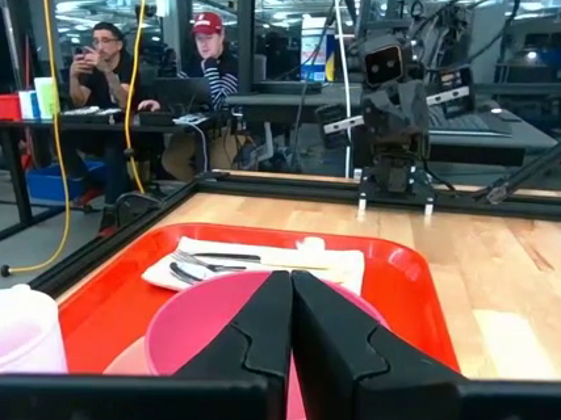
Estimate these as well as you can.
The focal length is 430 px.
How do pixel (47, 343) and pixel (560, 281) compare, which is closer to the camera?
pixel (47, 343)

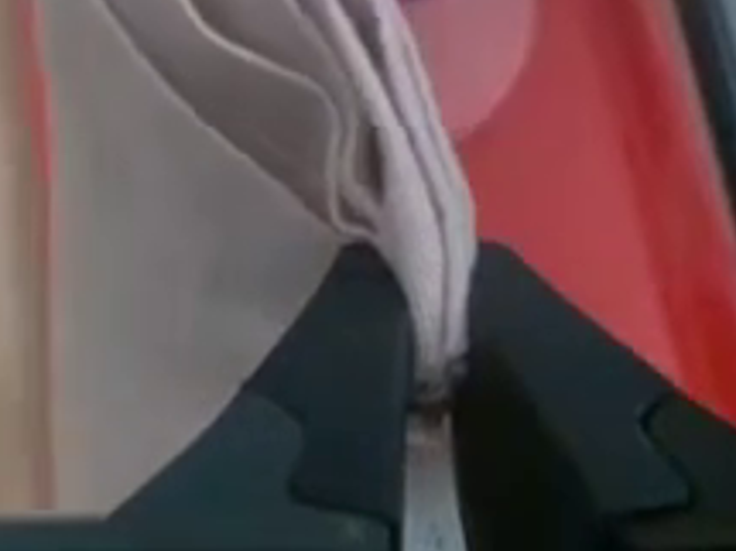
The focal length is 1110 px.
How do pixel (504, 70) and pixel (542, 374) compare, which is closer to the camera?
pixel (542, 374)

